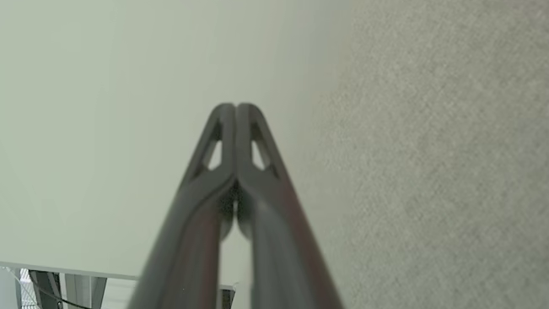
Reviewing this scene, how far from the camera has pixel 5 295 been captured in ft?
5.422

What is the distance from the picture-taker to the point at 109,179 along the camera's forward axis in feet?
3.086

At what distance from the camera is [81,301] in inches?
59.55

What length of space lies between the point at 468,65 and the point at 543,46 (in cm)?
4.0

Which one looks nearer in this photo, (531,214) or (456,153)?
(531,214)

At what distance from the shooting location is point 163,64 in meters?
0.738

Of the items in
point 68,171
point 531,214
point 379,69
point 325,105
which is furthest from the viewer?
point 68,171

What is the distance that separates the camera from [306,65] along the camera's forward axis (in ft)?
2.521

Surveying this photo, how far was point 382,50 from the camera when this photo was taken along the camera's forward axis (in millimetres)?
283

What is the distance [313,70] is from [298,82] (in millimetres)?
40

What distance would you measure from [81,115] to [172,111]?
185mm

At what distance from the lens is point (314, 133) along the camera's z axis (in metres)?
0.394

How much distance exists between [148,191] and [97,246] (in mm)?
268

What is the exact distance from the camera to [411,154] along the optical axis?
23.6 centimetres

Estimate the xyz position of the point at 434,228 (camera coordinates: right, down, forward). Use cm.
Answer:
(7.7, 3.5, 21.2)

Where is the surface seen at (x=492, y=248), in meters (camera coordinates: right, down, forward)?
(0.087, 0.037, 0.178)

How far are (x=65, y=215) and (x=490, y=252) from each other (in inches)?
40.84

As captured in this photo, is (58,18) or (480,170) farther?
(58,18)

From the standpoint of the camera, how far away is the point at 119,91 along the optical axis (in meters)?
0.772

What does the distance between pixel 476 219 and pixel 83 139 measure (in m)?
0.825

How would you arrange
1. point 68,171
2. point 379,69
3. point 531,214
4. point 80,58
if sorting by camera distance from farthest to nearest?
point 68,171, point 80,58, point 379,69, point 531,214

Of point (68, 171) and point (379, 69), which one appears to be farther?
point (68, 171)

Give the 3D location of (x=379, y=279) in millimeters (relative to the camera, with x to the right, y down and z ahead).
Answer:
(60, 71, 255)
